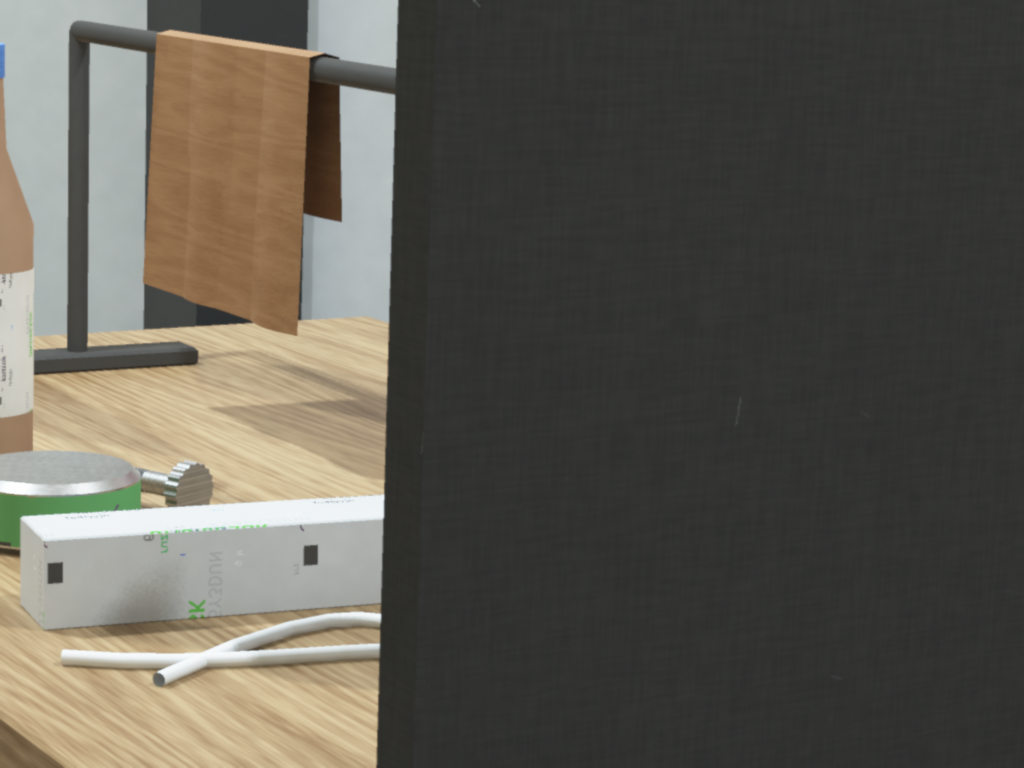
- If I'm looking through this camera, how far away is the can at 61,488? Answer in a sentence.
- The can at 61,488 has a depth from the camera of 122.5 cm.
- Hey, which is nearer the camera, pixel 233,520 or pixel 190,358? Answer in a sentence.
- In this photo, of pixel 233,520 and pixel 190,358, the one closer to the camera is pixel 233,520.
- What distance separates the box at 201,561 from the camera? Answer in a sentence.
- The camera's distance to the box at 201,561 comes out to 113.1 cm.
- From where the camera sits, does pixel 39,240 lie nearer than pixel 355,706?
- no
